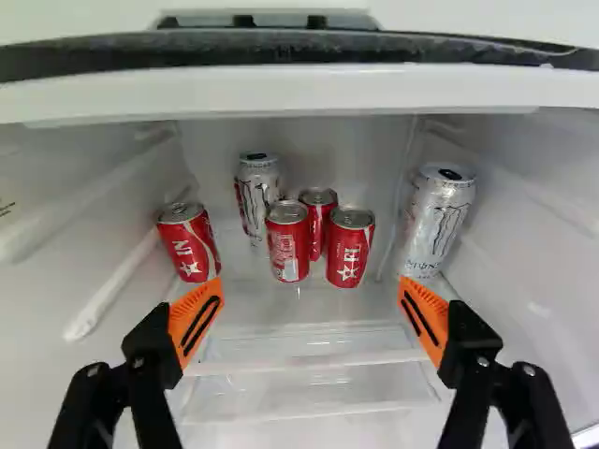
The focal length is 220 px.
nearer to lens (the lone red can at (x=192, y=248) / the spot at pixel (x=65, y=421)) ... The spot at pixel (x=65, y=421)
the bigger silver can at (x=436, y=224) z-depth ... 9.6 inches
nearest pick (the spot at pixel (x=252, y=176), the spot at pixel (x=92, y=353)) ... The spot at pixel (x=92, y=353)
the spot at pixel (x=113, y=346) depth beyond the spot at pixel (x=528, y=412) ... 5.0 inches
